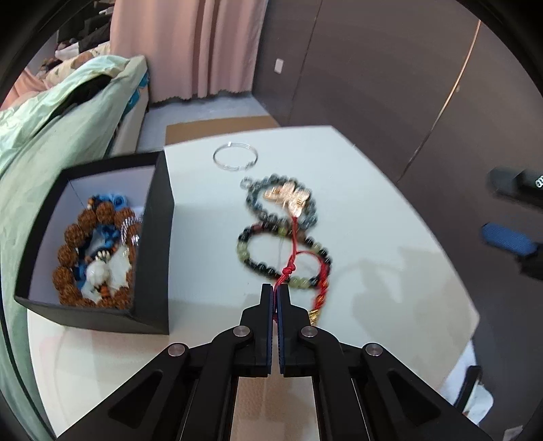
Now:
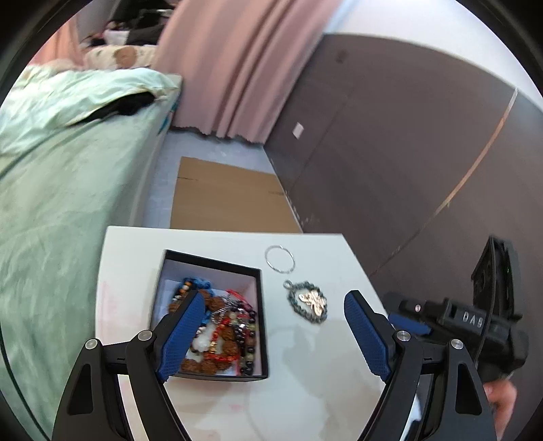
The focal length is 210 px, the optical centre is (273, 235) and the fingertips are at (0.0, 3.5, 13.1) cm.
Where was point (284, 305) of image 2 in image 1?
[241, 212]
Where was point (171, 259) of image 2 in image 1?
[72, 178]
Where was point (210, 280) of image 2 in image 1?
[121, 193]
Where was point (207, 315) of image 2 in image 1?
[109, 235]
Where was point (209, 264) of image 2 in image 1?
[109, 166]
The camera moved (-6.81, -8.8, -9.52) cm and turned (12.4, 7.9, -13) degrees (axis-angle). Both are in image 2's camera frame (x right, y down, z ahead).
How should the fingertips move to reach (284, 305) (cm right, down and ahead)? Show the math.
Same point in image 1: (241, 212)
Lens distortion: small
Corrected for the turn = (241, 212) rotated by (-12.4, -7.9, 13) degrees = (212, 247)
Disparity in x = 212 − 284 = -72 px
Pixels from centre = 212 − 273 = -61 px
Depth = (focal length × move right − pixels from centre × move ahead) / disparity = (210 × (-6.81) − (-61) × (-9.52)) / (-72) = (-1430.1 − 580.72) / (-72) = -2010.82 / (-72) = 27.9 cm
Right of the camera ≈ 1.6 cm
Down from the camera ≈ 9.6 cm
From the fingertips = (right, down, depth) − fingertips = (1.6, 9.6, 27.9) − (0.0, 3.5, 13.1) = (1.6, 6.1, 14.8) cm
Between the fingers? no
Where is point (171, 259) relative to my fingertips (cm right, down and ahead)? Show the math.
Same point in image 1: (72, 178)
Lens distortion: too large to triangulate
Depth ≈ 19.0 cm
Right of the camera ≈ -10.1 cm
Down from the camera ≈ 2.3 cm
From the fingertips = (right, down, depth) − fingertips = (-10.1, 2.3, 19.0) − (0.0, 3.5, 13.1) = (-10.1, -1.2, 5.9) cm
Between the fingers? no
